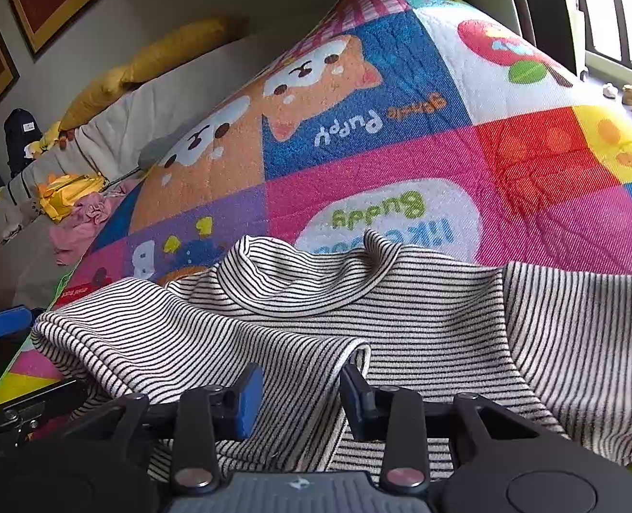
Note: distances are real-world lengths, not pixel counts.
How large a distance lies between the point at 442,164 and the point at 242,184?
0.186 m

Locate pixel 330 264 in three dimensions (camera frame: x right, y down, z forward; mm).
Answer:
(11, 6, 260)

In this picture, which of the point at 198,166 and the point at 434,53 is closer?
the point at 434,53

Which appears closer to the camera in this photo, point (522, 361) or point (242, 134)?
point (522, 361)

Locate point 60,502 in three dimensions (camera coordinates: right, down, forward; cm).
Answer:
(-4.2, 4.0, 3.7)

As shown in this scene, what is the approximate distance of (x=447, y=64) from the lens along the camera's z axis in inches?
11.39

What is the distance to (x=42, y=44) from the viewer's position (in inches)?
45.45

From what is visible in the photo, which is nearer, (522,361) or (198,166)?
(522,361)

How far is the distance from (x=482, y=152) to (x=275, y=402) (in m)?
0.239

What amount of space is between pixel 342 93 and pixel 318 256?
0.173 m

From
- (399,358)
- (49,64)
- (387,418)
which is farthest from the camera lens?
(49,64)

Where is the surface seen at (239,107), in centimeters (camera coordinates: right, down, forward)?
(-8.7, -17.6, 39.1)

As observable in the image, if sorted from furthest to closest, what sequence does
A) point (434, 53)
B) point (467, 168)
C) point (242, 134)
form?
point (242, 134)
point (434, 53)
point (467, 168)

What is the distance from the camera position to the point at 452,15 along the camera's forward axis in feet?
1.058

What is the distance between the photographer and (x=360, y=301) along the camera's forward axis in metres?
0.208

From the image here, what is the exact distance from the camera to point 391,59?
318mm

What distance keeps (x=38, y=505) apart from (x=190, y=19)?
4.722 ft

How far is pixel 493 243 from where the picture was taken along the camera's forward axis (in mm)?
221

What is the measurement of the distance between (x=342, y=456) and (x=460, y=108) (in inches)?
10.92

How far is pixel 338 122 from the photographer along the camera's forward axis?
319 mm

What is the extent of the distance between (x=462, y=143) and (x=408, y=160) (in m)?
0.048

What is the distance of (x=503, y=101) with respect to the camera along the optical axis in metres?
0.258

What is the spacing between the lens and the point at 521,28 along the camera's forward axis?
1.336 feet
